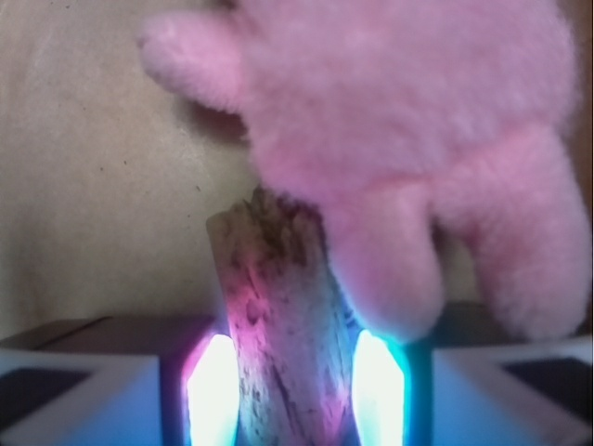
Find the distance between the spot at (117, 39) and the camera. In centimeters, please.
Roughly 4.5 cm
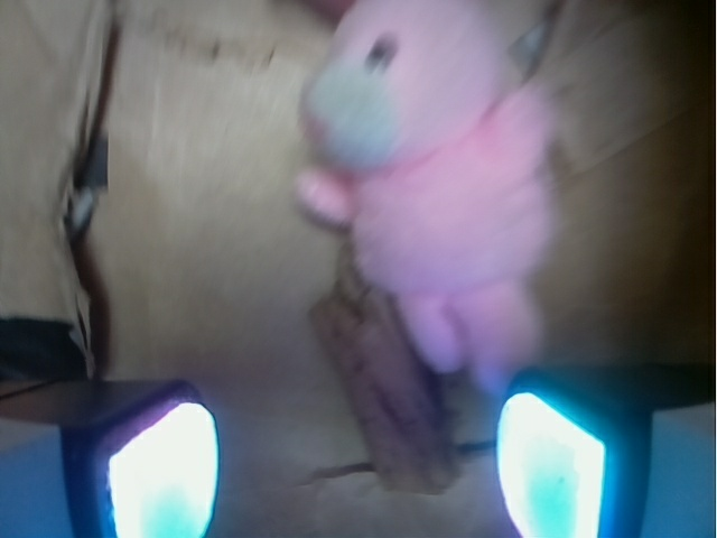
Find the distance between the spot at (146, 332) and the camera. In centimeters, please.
Roughly 9.5 cm
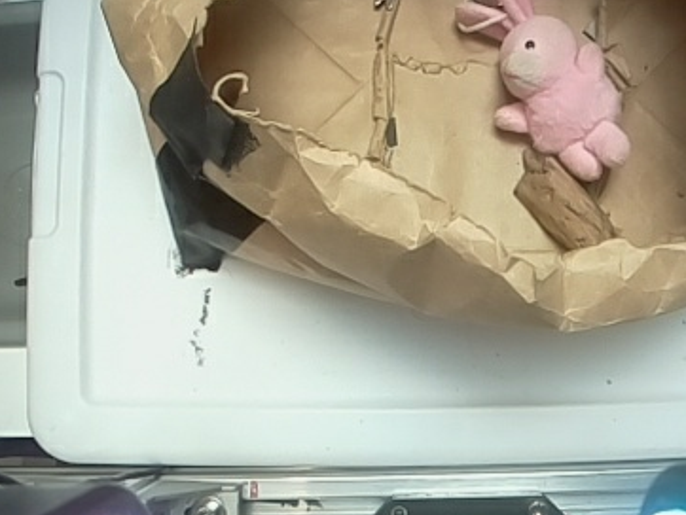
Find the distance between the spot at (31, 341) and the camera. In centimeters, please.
Roughly 29.8 cm
